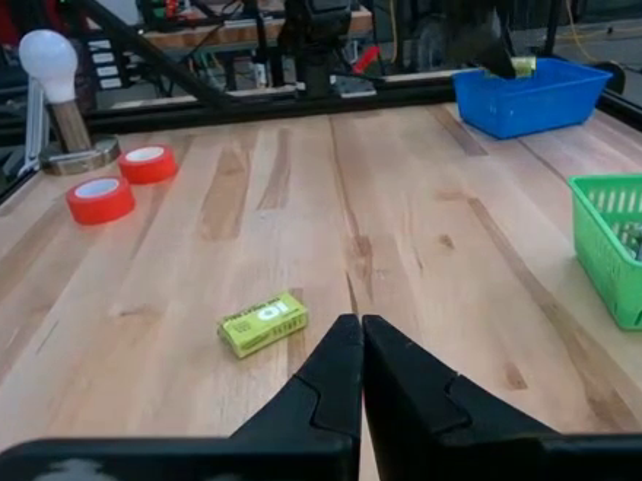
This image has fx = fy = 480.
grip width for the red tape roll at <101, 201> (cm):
5.9
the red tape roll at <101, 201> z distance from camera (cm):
44.7
